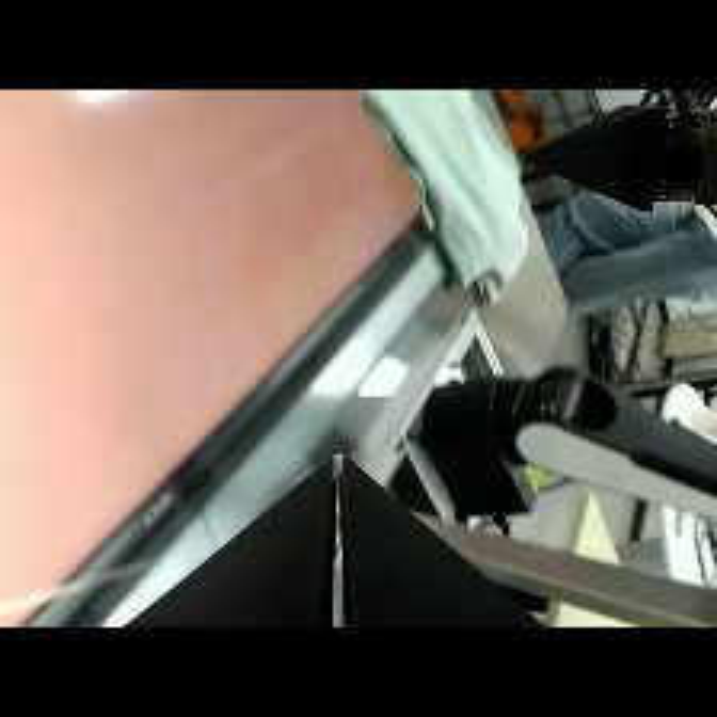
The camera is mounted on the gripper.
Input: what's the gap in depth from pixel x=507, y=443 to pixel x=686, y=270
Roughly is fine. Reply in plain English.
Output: It's 1328 mm farther away.
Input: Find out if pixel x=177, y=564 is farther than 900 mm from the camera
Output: nope
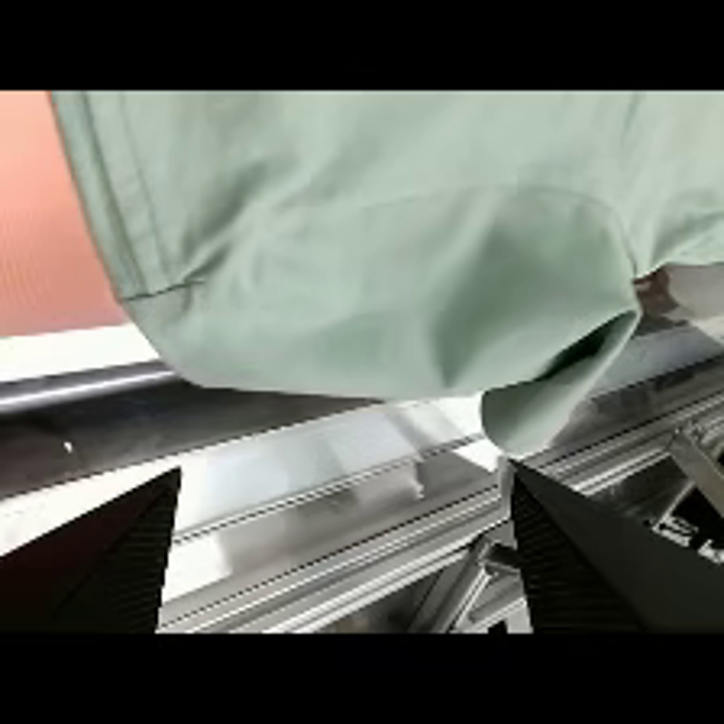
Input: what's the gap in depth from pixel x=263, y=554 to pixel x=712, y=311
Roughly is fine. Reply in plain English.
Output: It's 139 mm farther away.
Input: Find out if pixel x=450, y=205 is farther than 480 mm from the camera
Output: nope
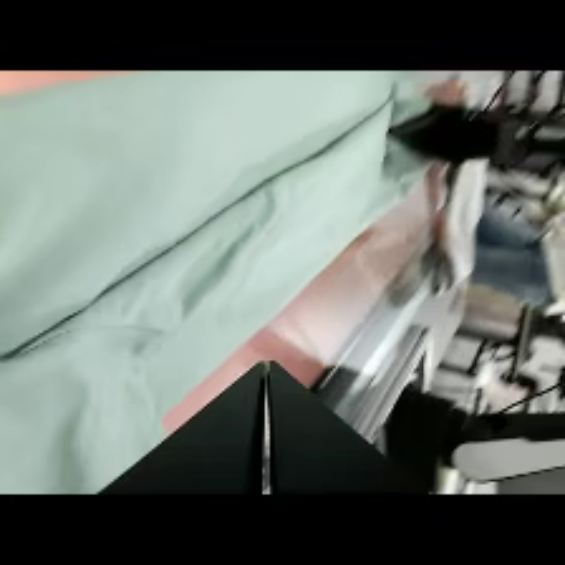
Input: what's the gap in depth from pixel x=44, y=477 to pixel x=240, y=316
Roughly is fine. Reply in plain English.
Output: It's 126 mm farther away.
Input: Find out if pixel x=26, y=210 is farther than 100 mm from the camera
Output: yep
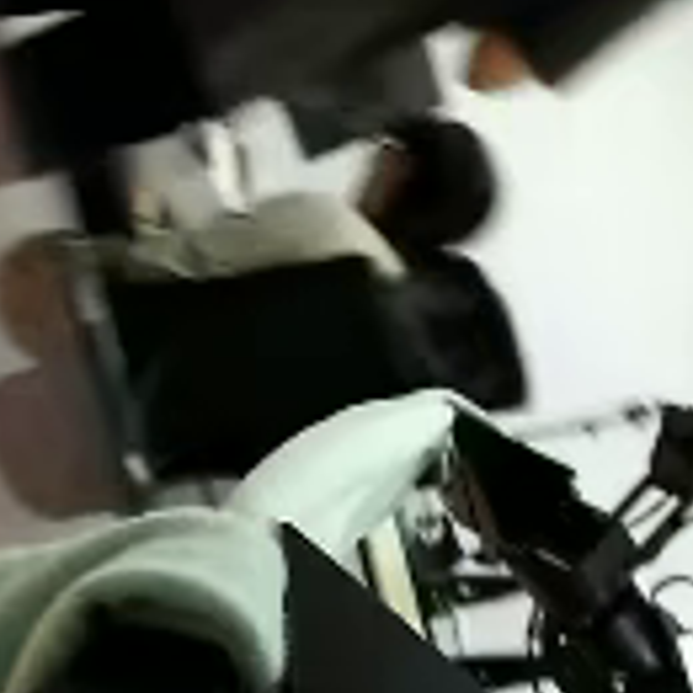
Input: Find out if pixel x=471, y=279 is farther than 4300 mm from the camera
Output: nope
